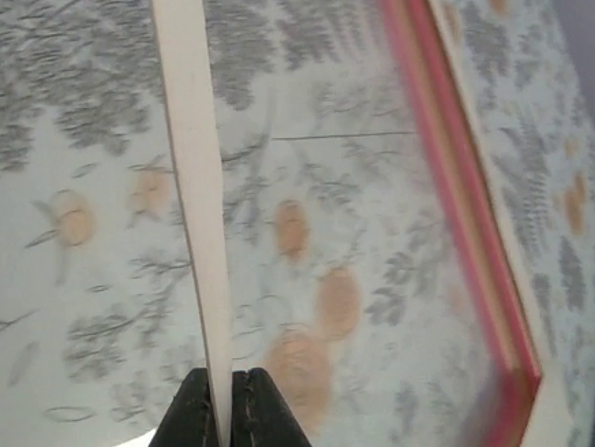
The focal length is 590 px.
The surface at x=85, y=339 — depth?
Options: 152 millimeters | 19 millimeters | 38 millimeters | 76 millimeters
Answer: 152 millimeters
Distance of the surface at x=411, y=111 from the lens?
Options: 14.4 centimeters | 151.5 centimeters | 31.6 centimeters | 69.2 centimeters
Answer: 31.6 centimeters
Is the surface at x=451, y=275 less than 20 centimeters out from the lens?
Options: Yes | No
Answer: No
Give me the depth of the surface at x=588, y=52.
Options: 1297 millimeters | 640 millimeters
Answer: 640 millimeters
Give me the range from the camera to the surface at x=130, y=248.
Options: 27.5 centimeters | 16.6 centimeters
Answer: 16.6 centimeters
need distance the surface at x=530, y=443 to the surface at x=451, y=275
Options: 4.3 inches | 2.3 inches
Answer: 4.3 inches
